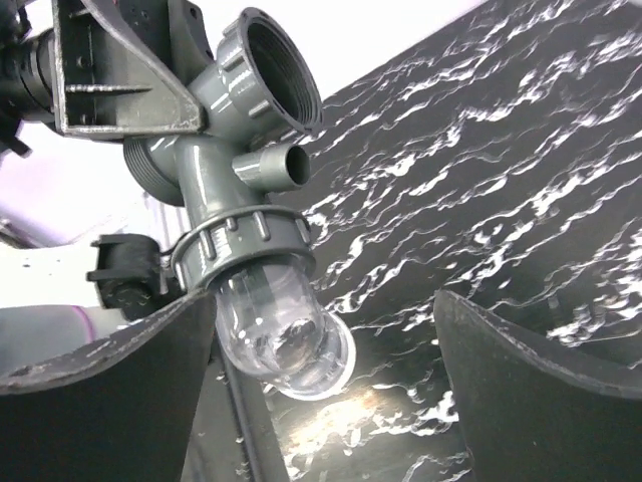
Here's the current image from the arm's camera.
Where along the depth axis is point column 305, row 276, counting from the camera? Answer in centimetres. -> 18.5
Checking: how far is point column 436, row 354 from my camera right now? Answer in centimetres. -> 40.4
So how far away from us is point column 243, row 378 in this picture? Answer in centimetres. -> 47.9
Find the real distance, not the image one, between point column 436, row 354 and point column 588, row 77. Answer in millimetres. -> 428
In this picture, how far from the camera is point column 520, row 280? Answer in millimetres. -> 413
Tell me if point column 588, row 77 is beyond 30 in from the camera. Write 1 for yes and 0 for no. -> 0
